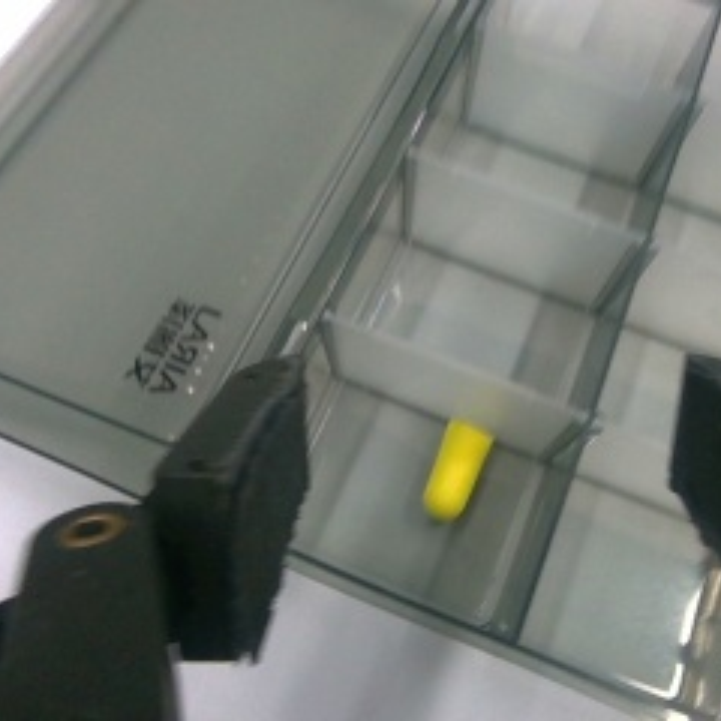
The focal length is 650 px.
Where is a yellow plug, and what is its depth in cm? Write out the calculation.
Location: (470, 443)
Opposite edges: (440, 517), (473, 423)
Span in the image = sqrt((473 - 440)**2 + (517 - 423)**2) = 100 px
Real span ~ 2.5 cm
Depth = focal length * real span / span in the image = 650 * 2.5 / 100 = 16.2 cm
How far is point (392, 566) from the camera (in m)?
0.17
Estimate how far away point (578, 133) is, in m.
0.20
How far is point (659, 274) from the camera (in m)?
0.17
